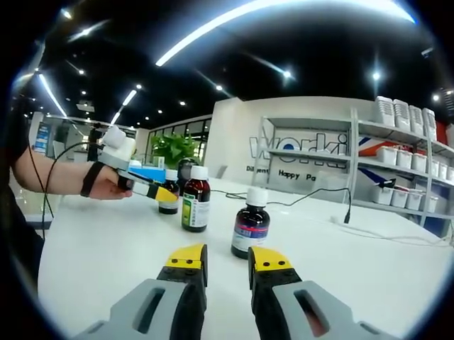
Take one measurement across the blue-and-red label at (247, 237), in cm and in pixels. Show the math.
Physical size ≈ 4.1 cm
Endpoints: (233, 237), (264, 239)
Size in pixels = √((264 - 233)² + (239 - 237)²) = 31 px
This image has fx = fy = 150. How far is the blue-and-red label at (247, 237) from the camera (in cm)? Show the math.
Distance = focal length × physical size / size in pixels = 150 × 4.1 / 31 = 19.8 cm
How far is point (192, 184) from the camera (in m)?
0.246
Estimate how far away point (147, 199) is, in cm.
39.3
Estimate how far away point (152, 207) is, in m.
0.334
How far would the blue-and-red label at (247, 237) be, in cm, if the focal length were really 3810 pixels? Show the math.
Distance = focal length × physical size / size in pixels = 3810 × 4.1 / 31 = 503.9 cm
